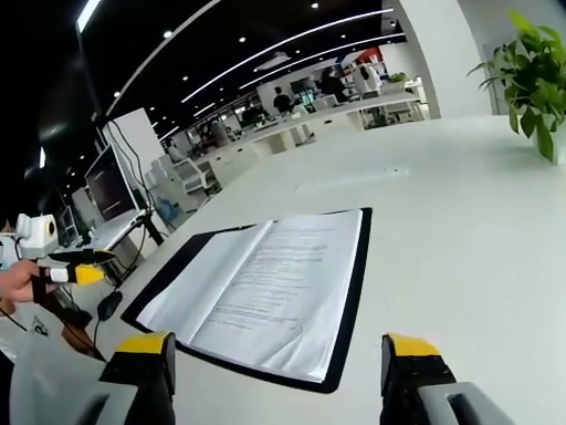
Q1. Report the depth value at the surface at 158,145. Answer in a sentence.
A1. The depth of the surface at 158,145 is 4.326 meters.

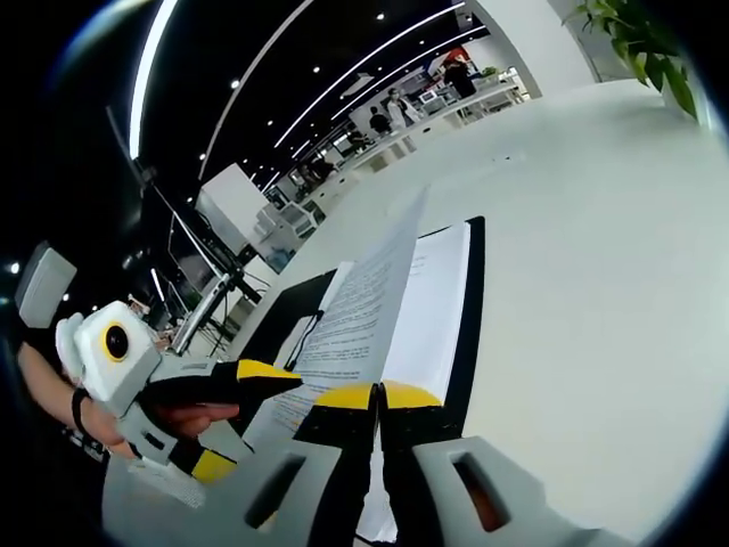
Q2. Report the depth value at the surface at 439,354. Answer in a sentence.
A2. The depth of the surface at 439,354 is 0.156 meters.

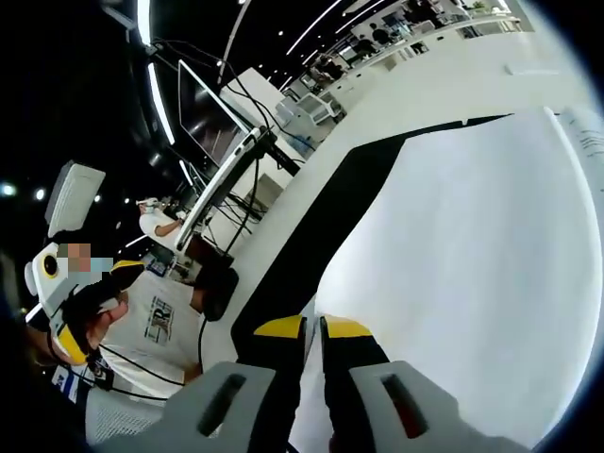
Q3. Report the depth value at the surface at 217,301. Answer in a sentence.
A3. The depth of the surface at 217,301 is 0.274 meters.

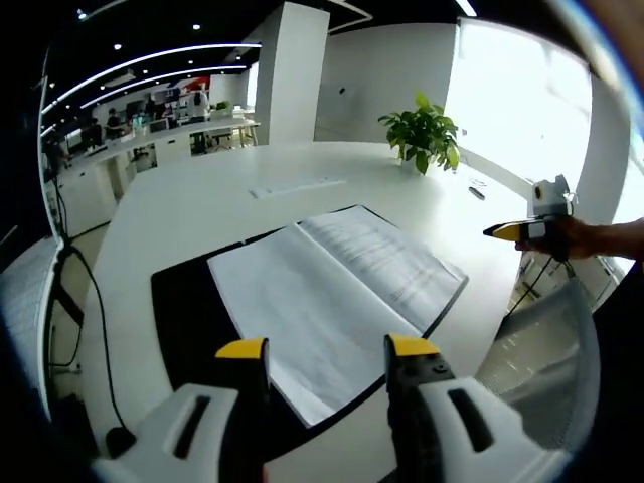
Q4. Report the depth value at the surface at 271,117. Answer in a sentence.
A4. The depth of the surface at 271,117 is 2.382 meters.

